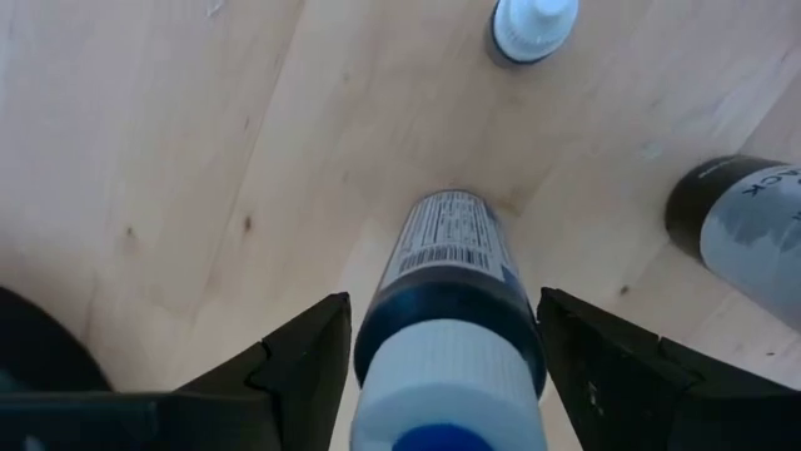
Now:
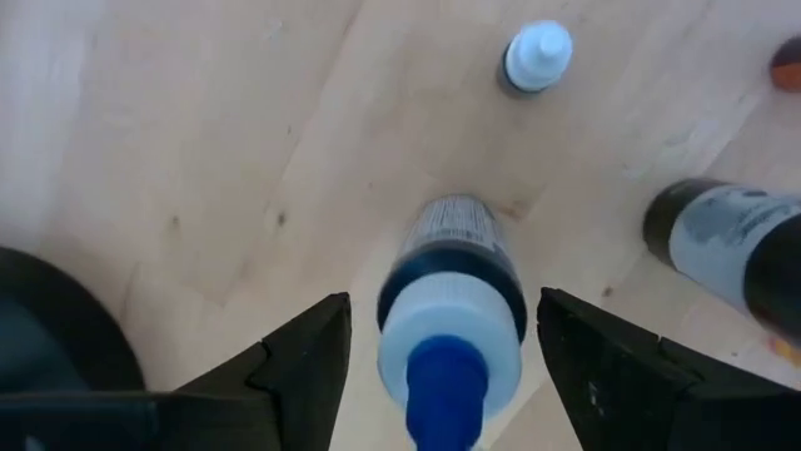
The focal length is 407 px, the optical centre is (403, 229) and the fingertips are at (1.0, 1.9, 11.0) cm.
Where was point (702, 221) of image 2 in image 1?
[745, 214]
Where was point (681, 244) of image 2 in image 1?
[716, 242]
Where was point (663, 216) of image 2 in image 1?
[692, 206]
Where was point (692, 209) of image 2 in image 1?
[730, 199]
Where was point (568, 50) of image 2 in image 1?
[573, 9]
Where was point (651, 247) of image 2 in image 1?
[675, 238]
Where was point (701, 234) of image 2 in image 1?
[744, 232]
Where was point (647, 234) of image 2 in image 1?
[671, 223]
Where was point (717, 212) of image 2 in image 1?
[765, 204]
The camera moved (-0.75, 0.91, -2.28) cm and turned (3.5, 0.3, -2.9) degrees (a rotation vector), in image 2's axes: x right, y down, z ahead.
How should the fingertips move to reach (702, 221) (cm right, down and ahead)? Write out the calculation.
Match in image 1: (745, 214)
Lens distortion: small
Without the rotation = (745, 214) rotated by (-3.5, -0.3, 2.9) degrees = (741, 256)
Parallax in x = 741 − 702 = 39 px
Pixels from centre = 741 − 403 = 338 px
Depth = (focal length × move right − pixels from centre × move ahead) ÷ parallax = (407 × (-0.75) − 338 × (-2.28)) ÷ 39 = (-305.25 − (-770.64)) ÷ 39 = 465.39 ÷ 39 = 11.9 cm
Right of the camera ≈ 8.9 cm
Down from the camera ≈ -0.3 cm
From the fingertips = (right, down, depth) − fingertips = (8.9, -0.3, 11.9) − (1.0, 1.9, 11.0) = (7.9, -2.2, 0.9) cm
Is that point where the fingertips would close? no
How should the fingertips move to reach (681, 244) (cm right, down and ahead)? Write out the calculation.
Match in image 1: (716, 242)
Lens distortion: small
Without the rotation = (716, 242) rotated by (-3.5, -0.3, 2.9) degrees = (712, 283)
Parallax in y = 283 − 244 = 39 px
Pixels from centre = 283 − 229 = 54 px
Depth = (focal length × move down − pixels from centre × move ahead) ÷ parallax = (407 × 0.91 − 54 × (-2.28)) ÷ 39 = (370.37 − (-123.12)) ÷ 39 = 493.49 ÷ 39 = 12.7 cm
Right of the camera = (x − centre x) × depth ÷ focal length = (681 − 403) × 12.7 ÷ 407 = 8.7 cm
Down from the camera = (y − centre y) × depth ÷ focal length = (244 − 229) × 12.7 ÷ 407 = 0.5 cm
From the fingertips = (right, down, depth) − fingertips = (8.7, 0.5, 12.7) − (1.0, 1.9, 11.0) = (7.7, -1.4, 1.7) cm
Is that point where the fingertips would close? no
